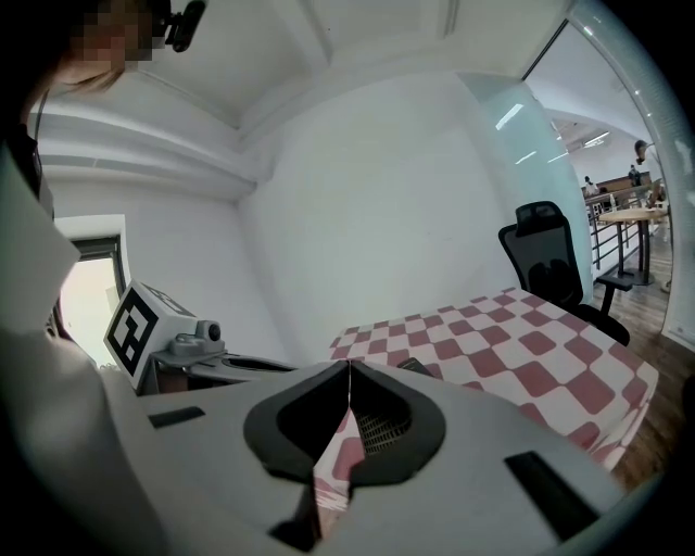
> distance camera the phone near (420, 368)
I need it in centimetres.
Around 28.8 cm.
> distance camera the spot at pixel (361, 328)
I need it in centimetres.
Around 72.2 cm.
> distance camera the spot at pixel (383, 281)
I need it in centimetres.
Around 122.2 cm.
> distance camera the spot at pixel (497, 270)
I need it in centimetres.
Around 100.6 cm.
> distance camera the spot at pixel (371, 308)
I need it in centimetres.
Around 127.5 cm.
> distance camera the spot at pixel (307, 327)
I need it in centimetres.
Around 143.4 cm.
